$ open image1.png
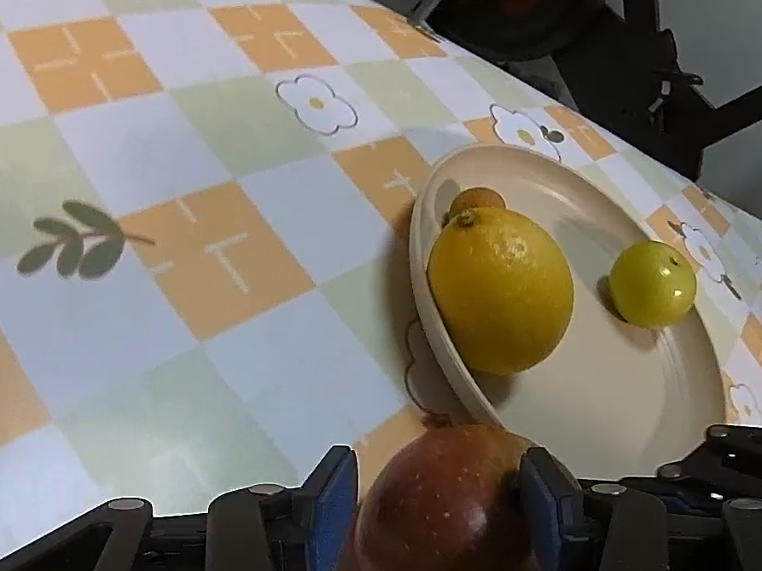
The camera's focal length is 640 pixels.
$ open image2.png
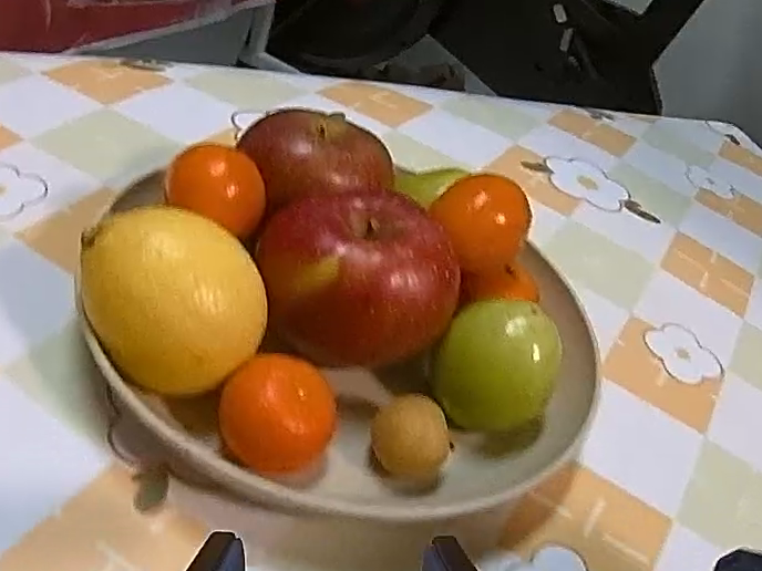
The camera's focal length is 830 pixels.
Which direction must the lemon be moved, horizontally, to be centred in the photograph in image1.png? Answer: Left
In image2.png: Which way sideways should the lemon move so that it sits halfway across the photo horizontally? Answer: Right
